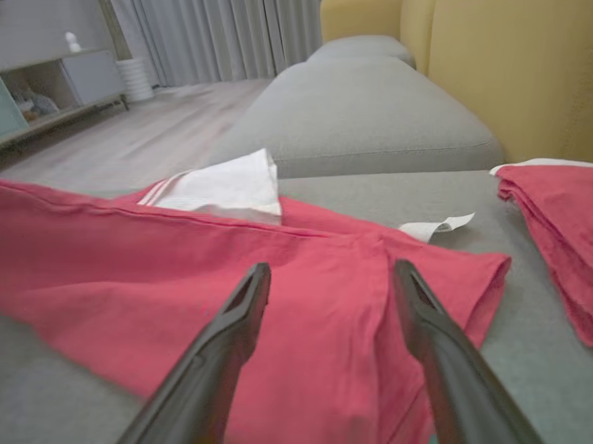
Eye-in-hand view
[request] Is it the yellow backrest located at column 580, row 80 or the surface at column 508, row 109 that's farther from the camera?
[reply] surface at column 508, row 109
